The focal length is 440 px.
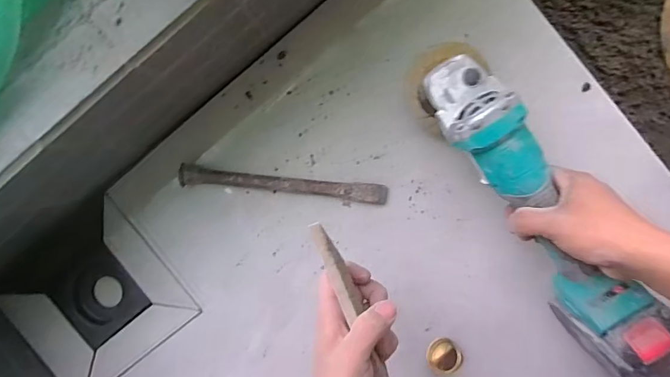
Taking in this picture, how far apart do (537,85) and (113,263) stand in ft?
1.885

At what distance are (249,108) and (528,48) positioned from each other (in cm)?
33.7

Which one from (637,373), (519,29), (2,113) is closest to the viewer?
(2,113)

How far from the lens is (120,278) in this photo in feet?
1.848

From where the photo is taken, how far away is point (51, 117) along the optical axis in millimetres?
361

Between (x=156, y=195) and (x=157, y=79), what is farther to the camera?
(x=156, y=195)

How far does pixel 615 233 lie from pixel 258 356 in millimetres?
412

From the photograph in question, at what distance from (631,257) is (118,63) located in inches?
17.21

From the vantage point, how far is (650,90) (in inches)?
19.81

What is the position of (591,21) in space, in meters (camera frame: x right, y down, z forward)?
(0.296, -0.193, 0.505)

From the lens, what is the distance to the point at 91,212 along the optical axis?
0.536 m

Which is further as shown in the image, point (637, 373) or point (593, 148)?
point (593, 148)

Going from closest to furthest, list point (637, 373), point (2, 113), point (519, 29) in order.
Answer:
point (2, 113)
point (637, 373)
point (519, 29)

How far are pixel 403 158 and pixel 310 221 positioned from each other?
13.4 centimetres

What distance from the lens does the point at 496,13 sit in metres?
0.507

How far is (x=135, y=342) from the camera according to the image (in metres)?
0.551

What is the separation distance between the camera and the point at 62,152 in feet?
1.331

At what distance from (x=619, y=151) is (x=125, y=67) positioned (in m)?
0.528

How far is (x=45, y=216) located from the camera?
0.497 metres

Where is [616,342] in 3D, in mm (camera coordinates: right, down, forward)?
(259, 142, 405)

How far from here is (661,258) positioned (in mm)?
339

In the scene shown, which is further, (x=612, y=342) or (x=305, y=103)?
(x=305, y=103)

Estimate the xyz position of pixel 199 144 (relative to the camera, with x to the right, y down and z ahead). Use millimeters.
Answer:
(-166, -54, 535)
